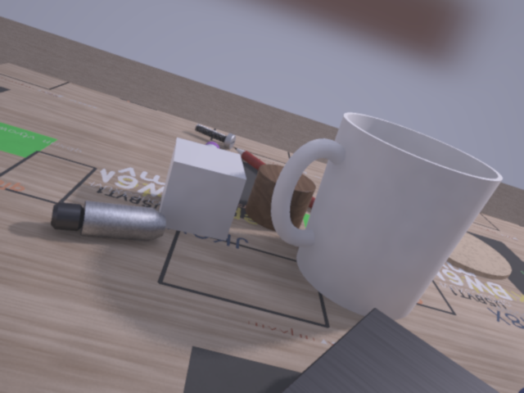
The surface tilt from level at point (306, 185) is 0°.
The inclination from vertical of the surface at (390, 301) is 4°.
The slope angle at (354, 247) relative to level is 86°.
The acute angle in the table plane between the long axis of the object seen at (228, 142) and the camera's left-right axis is 18°.
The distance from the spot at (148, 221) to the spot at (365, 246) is 11 centimeters.
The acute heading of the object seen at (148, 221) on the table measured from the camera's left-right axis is 21°.
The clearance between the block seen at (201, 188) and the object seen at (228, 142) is 13 centimeters.
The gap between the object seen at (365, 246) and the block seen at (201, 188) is 2 centimeters.
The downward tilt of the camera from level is 22°.
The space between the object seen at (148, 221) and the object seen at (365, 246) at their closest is 6 centimeters.
